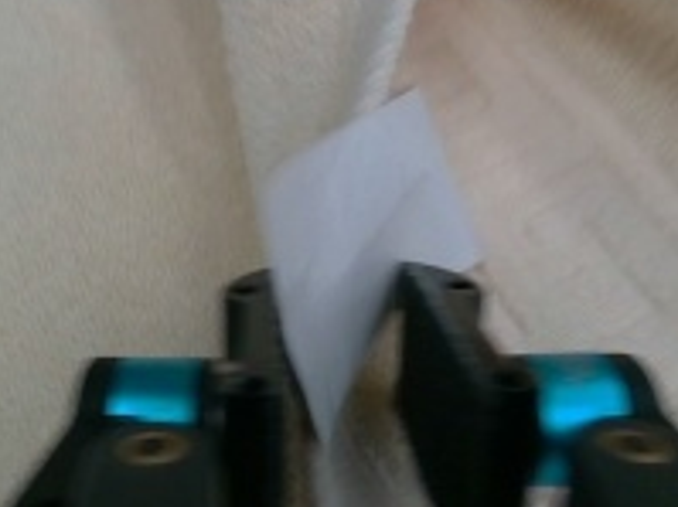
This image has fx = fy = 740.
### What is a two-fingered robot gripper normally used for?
Picking up and holding things

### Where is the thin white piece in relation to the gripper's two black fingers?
Between the fingers

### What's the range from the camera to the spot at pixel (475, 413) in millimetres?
76 millimetres.

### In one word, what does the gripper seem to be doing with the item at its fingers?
Grasping

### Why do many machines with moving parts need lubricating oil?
Oil reduces friction and wear between the parts that rub together.

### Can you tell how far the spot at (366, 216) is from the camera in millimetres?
110 millimetres.

